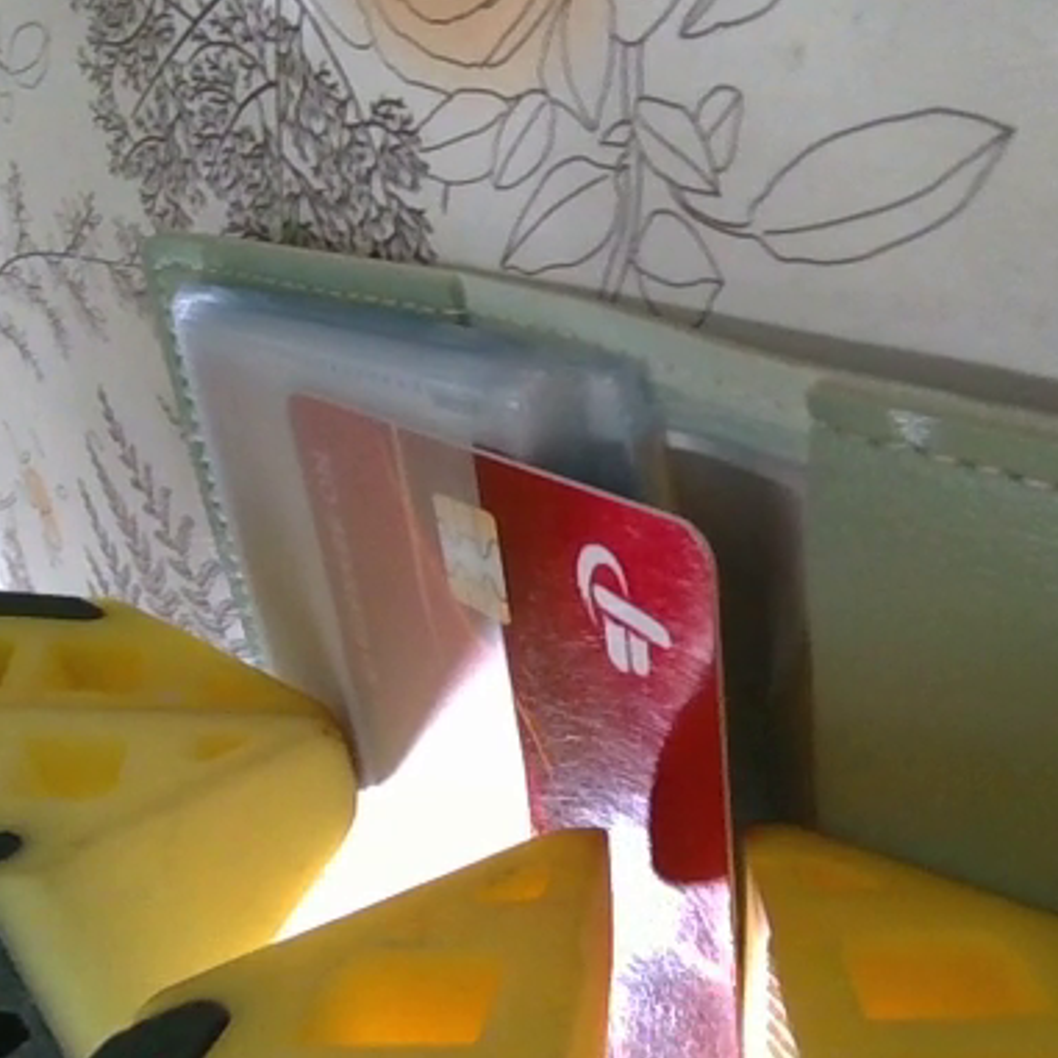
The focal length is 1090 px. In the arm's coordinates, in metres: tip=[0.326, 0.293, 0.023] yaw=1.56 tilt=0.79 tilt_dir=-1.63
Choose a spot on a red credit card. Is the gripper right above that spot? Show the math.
Red credit card: pixel (631, 603)
Where the gripper would land: (674, 876)
Offset right in the image ≈ 0.000 m
Offset up in the image ≈ 0.028 m
Image right, in the arm's axes = (cos(yaw), sin(yaw)) = (cos(1.56), sin(1.56)) = (0.011, 1.000)
Image up, in the arm's axes = (-sin(yaw), cos(yaw)) = (-1.000, 0.011)
Move = offset right · image right + offset up · image up = 0.000 · (0.011, 1.000) + 0.028 · (-1.000, 0.011) = (-0.028, 0.000) m
Goal = tip + move = (0.326, 0.293) + (-0.028, 0.000) = (0.298, 0.293) m
Length of the move = √((-0.028)² + 0.000²) = 0.028 m
Lined up (within 0.02 m)? 0.028 ≥ 0.02, so no
